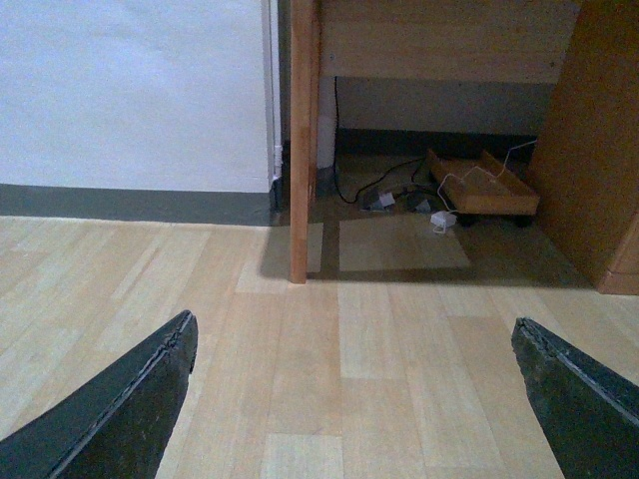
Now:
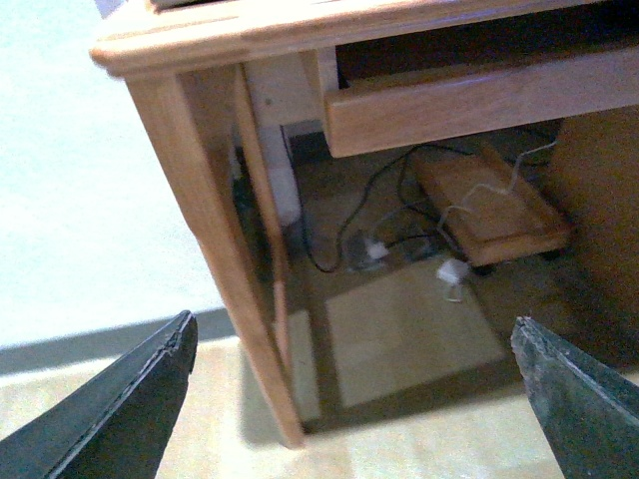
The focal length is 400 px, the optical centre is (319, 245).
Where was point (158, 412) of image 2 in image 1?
on the gripper
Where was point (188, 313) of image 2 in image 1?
on the gripper
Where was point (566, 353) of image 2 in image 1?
on the gripper
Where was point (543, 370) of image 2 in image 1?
on the gripper
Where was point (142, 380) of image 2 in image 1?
on the gripper
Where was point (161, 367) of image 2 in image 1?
on the gripper
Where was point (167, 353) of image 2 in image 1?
on the gripper
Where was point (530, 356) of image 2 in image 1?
on the gripper
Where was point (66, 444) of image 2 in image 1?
on the gripper
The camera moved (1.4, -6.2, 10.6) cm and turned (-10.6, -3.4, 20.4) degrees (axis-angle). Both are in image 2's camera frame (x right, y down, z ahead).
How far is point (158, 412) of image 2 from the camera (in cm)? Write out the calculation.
In image 1: it moves with the camera, so can't triangulate
Depth by eye ≈ 8.2 cm
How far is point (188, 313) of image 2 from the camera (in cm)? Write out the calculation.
In image 1: it moves with the camera, so can't triangulate
Depth by eye ≈ 10.0 cm
